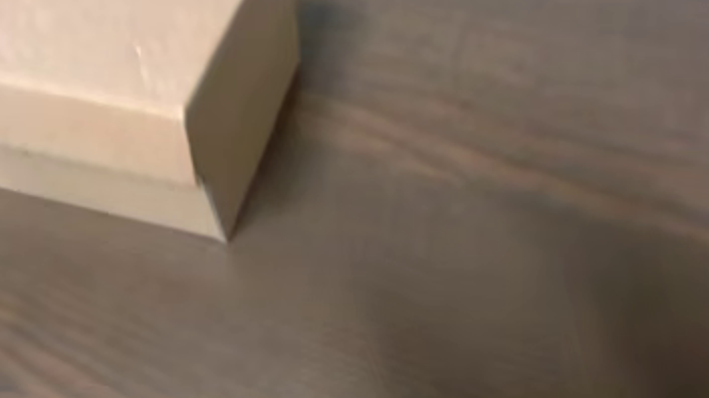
Along the camera's viewing axis, the spot at [370, 73] is 39.4 cm out.
Along the camera's viewing axis, the spot at [493, 354] is 30.1 cm out.
Along the camera's viewing axis, the spot at [173, 320] is 30.8 cm out.
Along the camera's viewing axis, the spot at [348, 143] is 36.6 cm out.
Along the camera's viewing axis, the spot at [276, 260] is 32.7 cm out.
Along the camera's viewing axis, the spot at [438, 380] is 29.4 cm out.
